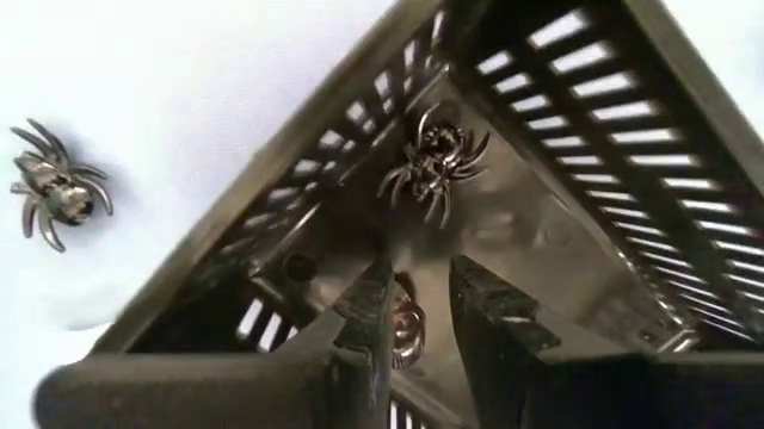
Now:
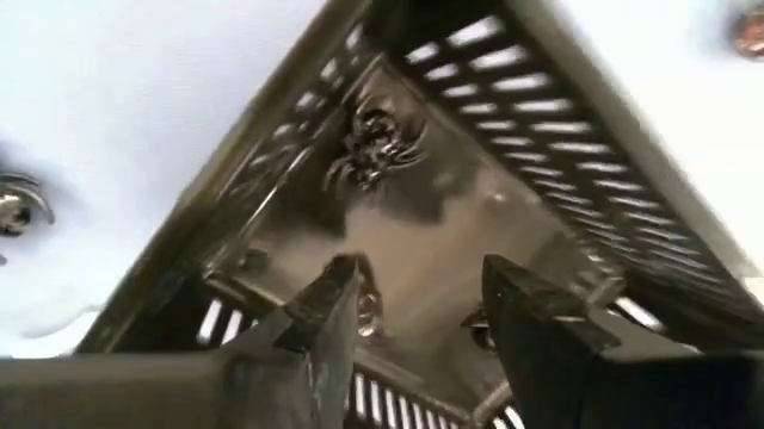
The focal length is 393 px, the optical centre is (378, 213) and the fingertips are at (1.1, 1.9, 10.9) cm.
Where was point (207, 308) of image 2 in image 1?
[247, 308]
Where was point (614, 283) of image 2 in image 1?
[682, 336]
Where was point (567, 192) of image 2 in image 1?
[639, 219]
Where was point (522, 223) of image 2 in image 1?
[578, 257]
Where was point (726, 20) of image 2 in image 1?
out of view
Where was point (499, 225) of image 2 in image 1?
[552, 258]
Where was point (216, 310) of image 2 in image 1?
[256, 311]
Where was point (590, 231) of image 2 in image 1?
[660, 270]
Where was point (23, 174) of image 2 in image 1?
[93, 168]
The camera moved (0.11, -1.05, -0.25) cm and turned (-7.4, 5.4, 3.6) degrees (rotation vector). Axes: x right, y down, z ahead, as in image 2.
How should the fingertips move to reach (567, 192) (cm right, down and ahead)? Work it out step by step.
Same point in image 1: (639, 219)
Lens distortion: small
Corrected for the turn = (639, 219) rotated by (7.4, -5.4, -3.6) degrees = (589, 155)
Parallax in y = 155 - 192 = -37 px
Pixels from centre = 155 - 213 = -58 px
Depth = (focal length × move down - pixels from centre × move ahead) / parallax = (393 × (-1.05) - (-58) × (-0.25)) / (-37) = (-412.65 - 14.5) / (-37) = -427.15 / (-37) = 11.5 cm
Right of the camera = (x - centre x) × depth / focal length = (567 - 378) × 11.5 / 393 = 5.5 cm
Down from the camera = (y - centre y) × depth / focal length = (192 - 213) × 11.5 / 393 = -0.6 cm
Offset = (right, down, depth) - fingertips = (5.5, -0.6, 11.5) - (1.1, 1.9, 10.9) = (4.4, -2.5, 0.6) cm
Would the fingertips close on that exact spot? no
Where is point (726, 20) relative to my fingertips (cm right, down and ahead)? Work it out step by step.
Same point in image 1: out of view, so can't triangulate
Depth by eye ≈ 12.4 cm
Right of the camera ≈ 11.1 cm
Down from the camera ≈ -6.2 cm
Offset = (right, down, depth) - fingertips = (11.1, -6.2, 12.4) - (1.1, 1.9, 10.9) = (10.0, -8.1, 1.5) cm
Would the fingertips close on that exact spot? no
